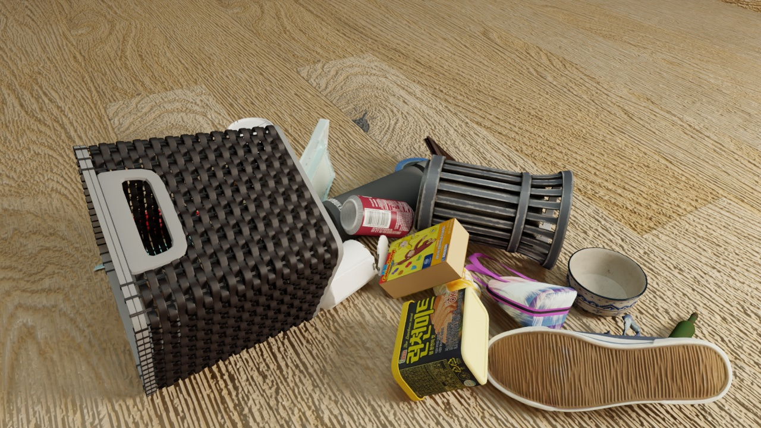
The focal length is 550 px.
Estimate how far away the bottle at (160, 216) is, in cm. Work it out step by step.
Edge pixels: (143, 214), (200, 215)
Physical size across the line of sight ≈ 10.0 cm
Size in the image = √((200 − 143)² + (215 − 214)²) = 57 px
Distance from the camera = focal length × physical size / size in the image = 550 × 10.0 / 57 = 96.5 cm
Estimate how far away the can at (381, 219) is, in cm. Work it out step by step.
Edge pixels: (339, 214), (413, 218)
Physical size across the line of sight ≈ 12.1 cm
Size in the image = √((413 − 339)² + (218 − 214)²) = 74 px
Distance from the camera = focal length × physical size / size in the image = 550 × 12.1 / 74 = 89.9 cm
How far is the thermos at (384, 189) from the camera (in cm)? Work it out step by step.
Edge pixels: (324, 207), (426, 164)
Physical size across the line of sight ≈ 19.9 cm
Size in the image = √((426 − 324)² + (207 − 164)²) = 111 px
Distance from the camera = focal length × physical size / size in the image = 550 × 19.9 / 111 = 98.6 cm
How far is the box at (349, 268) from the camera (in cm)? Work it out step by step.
Edge pixels: (385, 235), (320, 308)
Physical size across the line of sight ≈ 15.1 cm
Size in the image = √((385 − 320)² + (308 − 235)²) = 98 px
Distance from the camera = focal length × physical size / size in the image = 550 × 15.1 / 98 = 84.7 cm
